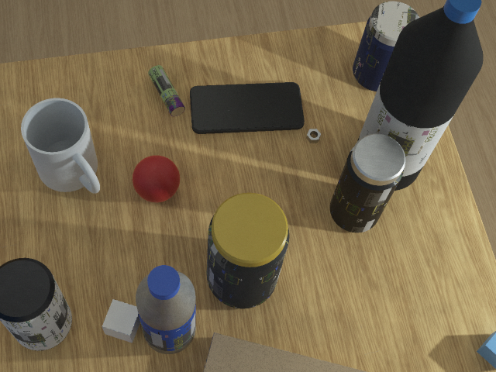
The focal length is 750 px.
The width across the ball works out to 54 mm.
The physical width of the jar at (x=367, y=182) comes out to 59 mm.
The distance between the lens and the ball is 865 mm.
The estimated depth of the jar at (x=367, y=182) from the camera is 791 mm.
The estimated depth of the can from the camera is 722 mm.
